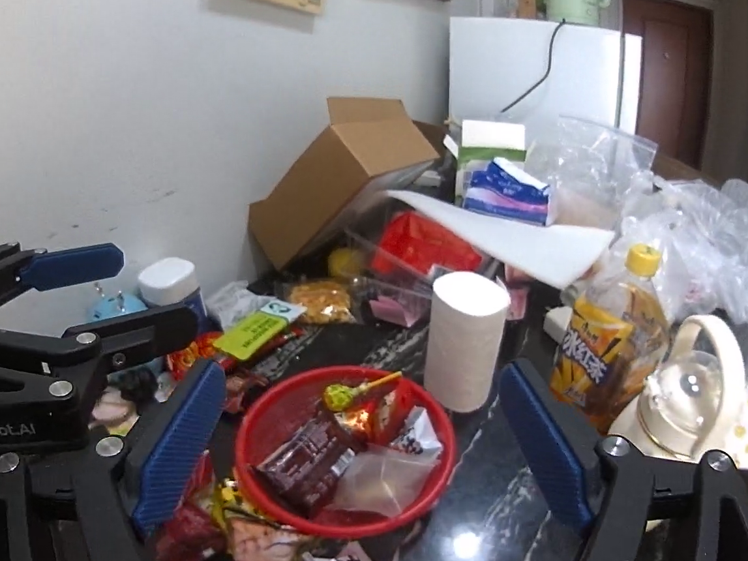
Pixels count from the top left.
Tell me the distance from the viewpoint to the paper towel roll. In inches, please. Format: JSON
Answer: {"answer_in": 13.6}
How wide is the paper towel roll, so I know how far to open the claw in inches? Format: JSON
Answer: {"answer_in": 2.7}
